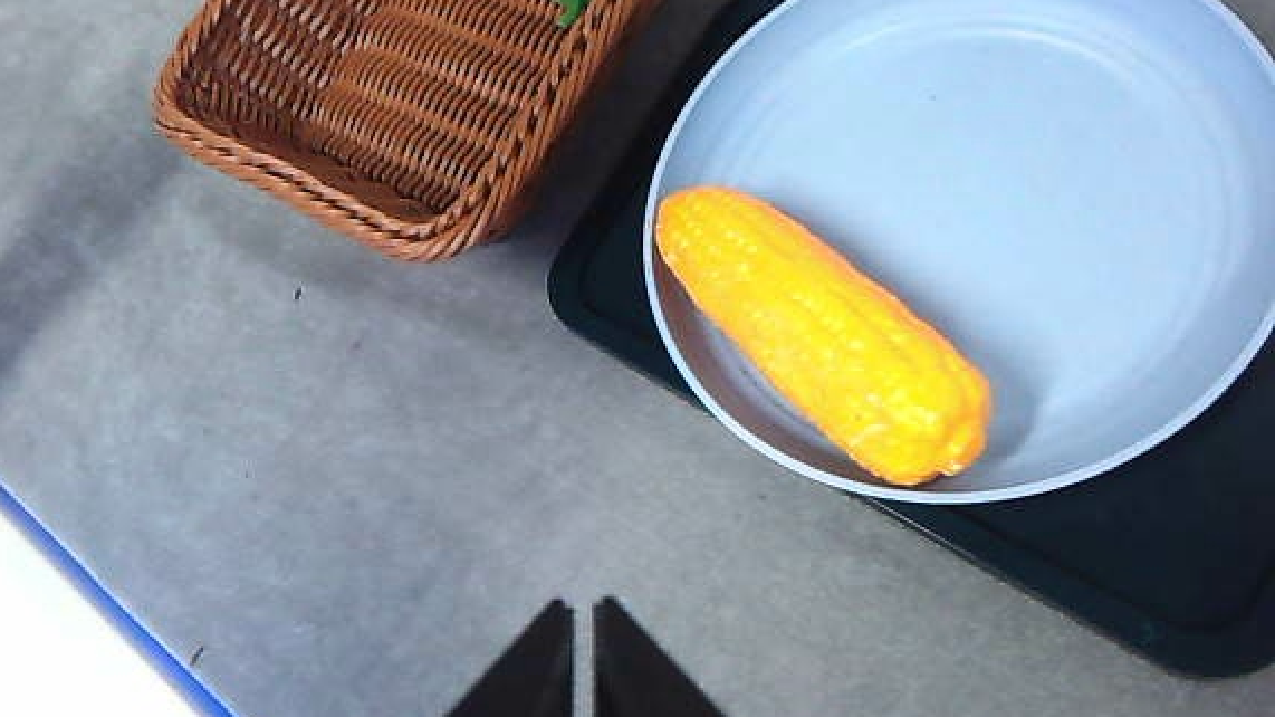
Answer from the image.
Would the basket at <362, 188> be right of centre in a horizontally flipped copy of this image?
yes

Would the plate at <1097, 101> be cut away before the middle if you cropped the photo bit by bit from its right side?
yes

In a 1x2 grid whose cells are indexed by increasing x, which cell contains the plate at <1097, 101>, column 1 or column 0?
column 1

